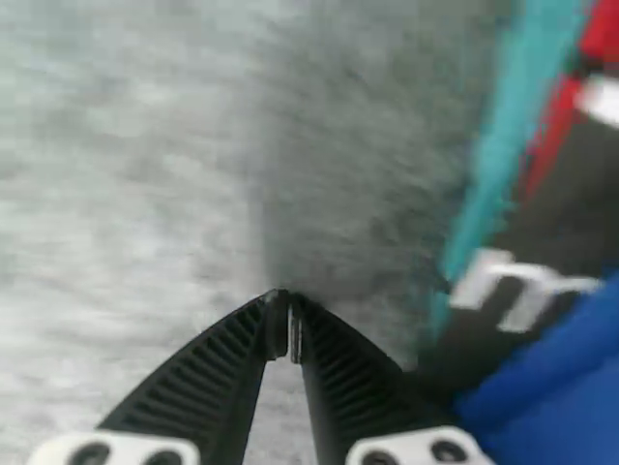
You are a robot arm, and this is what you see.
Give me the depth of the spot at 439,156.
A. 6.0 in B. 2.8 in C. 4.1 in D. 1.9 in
C. 4.1 in
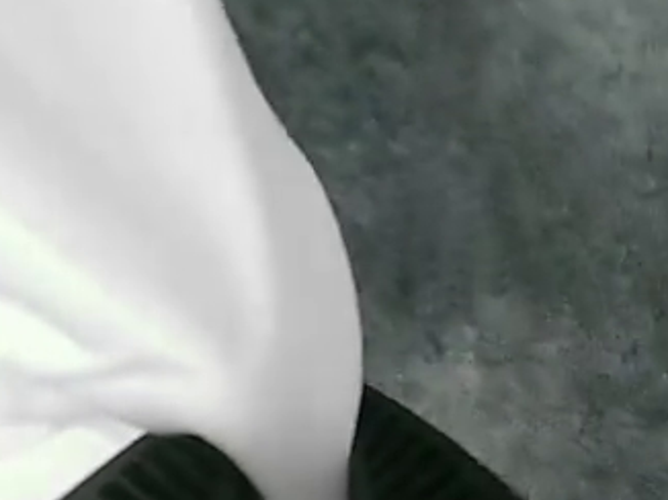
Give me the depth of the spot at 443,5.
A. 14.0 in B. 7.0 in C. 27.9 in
B. 7.0 in
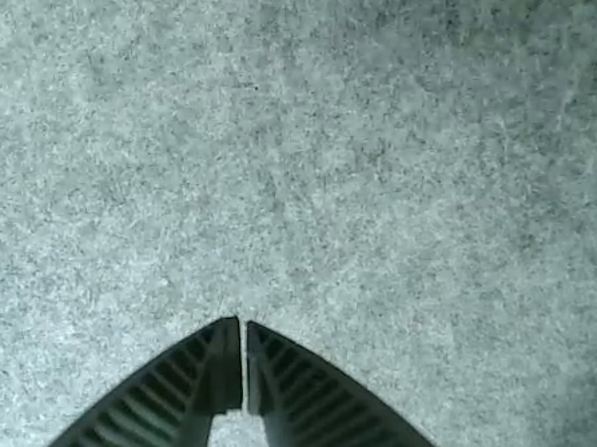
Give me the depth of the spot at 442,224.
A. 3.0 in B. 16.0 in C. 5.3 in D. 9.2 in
D. 9.2 in
